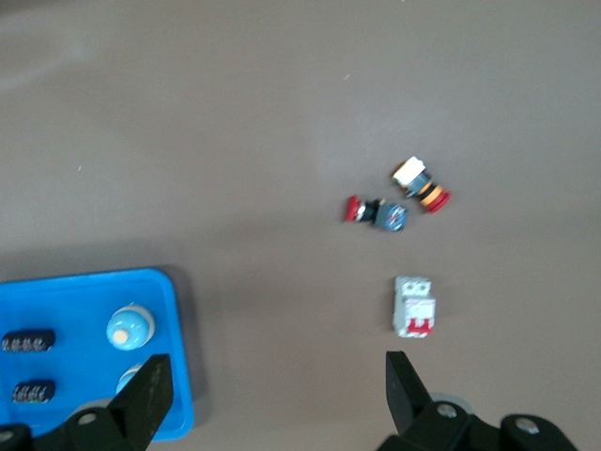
If the image were flipped left-to-right, on which side of the bells would the white circuit breaker be, right or left? Answer in JSON.
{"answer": "left"}

Of the white circuit breaker and the bells, how many sit further right in the photo than the bells: none or one? Answer in JSON.
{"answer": "one"}

